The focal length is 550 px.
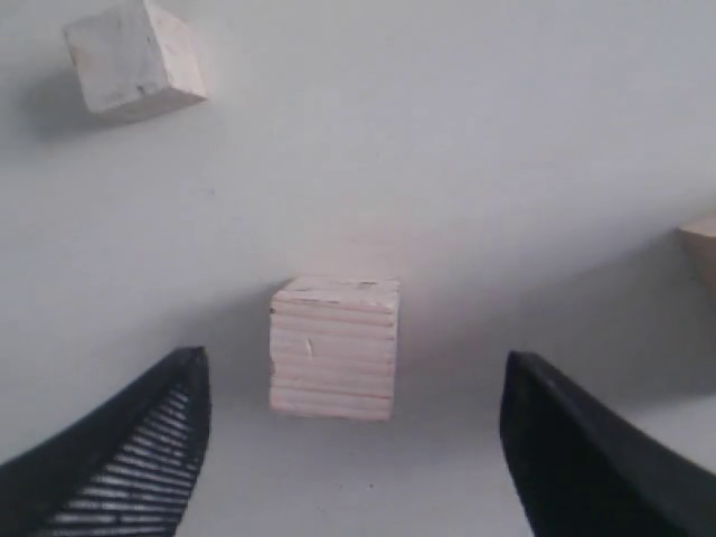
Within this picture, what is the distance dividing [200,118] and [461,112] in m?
0.126

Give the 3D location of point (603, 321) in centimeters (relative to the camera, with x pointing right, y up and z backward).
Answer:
(11.3, -3.6, -25.3)

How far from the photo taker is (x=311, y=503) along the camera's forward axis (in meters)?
0.284

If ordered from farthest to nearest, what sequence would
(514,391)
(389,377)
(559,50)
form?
1. (559,50)
2. (389,377)
3. (514,391)

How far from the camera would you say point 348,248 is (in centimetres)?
26.7

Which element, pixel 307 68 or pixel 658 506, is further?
pixel 307 68

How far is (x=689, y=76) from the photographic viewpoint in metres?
0.237

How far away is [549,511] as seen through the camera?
96 mm

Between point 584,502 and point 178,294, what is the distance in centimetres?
23.5

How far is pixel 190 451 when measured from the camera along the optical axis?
0.351 feet

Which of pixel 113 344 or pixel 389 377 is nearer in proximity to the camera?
pixel 389 377

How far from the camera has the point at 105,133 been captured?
27.9 cm

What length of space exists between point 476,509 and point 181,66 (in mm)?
250

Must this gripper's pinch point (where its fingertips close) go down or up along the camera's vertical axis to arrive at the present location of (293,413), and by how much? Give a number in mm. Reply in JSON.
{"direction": "down", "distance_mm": 38}

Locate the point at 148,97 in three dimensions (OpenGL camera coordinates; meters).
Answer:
(-0.089, 0.062, -0.237)

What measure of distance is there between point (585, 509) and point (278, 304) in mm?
155

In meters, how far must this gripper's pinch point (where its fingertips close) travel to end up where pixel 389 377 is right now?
0.102

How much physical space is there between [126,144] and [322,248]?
11.2cm

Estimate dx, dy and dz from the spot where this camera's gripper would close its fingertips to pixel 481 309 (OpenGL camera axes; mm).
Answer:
(58, 1, -141)

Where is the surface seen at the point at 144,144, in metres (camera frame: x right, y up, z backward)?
(-0.106, 0.049, -0.277)

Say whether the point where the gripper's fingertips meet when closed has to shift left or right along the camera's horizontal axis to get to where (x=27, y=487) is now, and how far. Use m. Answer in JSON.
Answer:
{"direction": "left", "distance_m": 0.041}

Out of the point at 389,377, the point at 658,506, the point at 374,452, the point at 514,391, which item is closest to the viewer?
the point at 658,506

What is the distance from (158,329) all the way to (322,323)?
111mm

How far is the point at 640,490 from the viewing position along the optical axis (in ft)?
0.227

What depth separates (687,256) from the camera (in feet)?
0.799

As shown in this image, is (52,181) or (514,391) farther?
(52,181)

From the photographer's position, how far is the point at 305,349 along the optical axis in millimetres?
223
